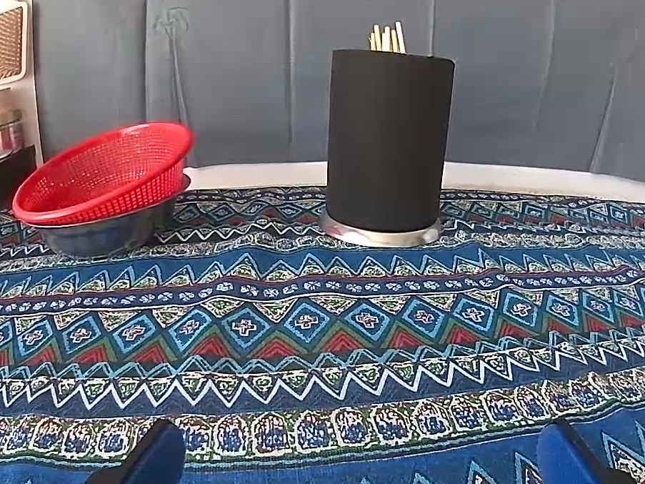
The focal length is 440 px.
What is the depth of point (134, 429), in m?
0.179
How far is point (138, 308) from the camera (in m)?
0.269
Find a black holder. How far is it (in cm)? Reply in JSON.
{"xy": [391, 144], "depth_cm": 34.0}
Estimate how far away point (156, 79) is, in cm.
50.5
